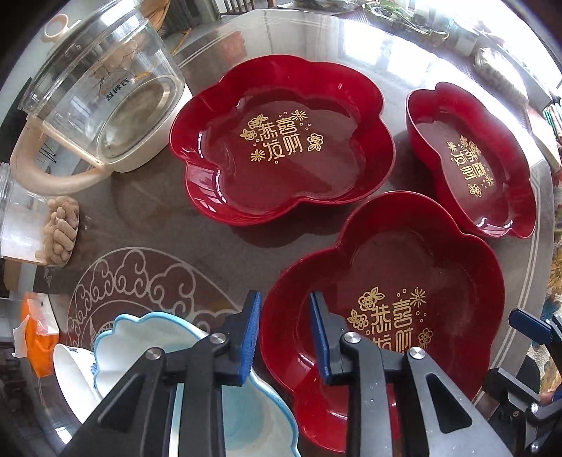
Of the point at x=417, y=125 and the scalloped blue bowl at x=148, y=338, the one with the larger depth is the point at x=417, y=125.
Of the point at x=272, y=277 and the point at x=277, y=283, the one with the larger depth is the point at x=272, y=277.
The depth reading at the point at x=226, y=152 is 7.1 inches.
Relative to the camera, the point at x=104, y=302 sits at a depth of 7.0 inches.
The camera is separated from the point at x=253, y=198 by 6.7 inches.
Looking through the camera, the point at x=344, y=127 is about 6.9 inches away.
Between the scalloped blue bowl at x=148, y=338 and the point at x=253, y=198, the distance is 5.5 inches.
